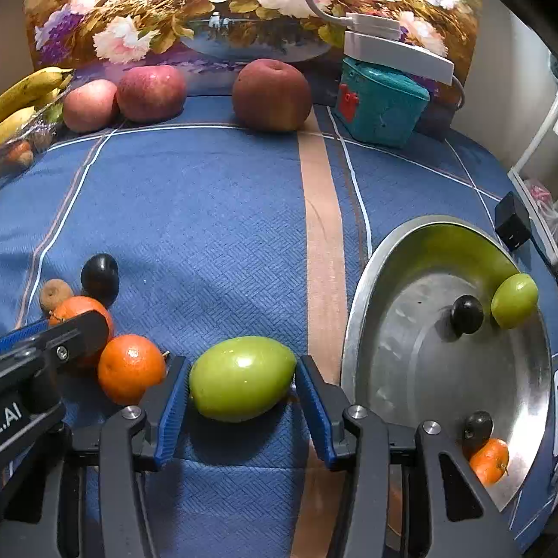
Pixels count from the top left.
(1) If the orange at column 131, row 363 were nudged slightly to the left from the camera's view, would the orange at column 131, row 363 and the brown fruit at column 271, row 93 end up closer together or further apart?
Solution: further apart
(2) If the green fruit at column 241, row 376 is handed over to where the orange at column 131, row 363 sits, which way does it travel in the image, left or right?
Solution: left
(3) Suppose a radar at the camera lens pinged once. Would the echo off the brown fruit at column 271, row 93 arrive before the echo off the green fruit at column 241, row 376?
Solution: no
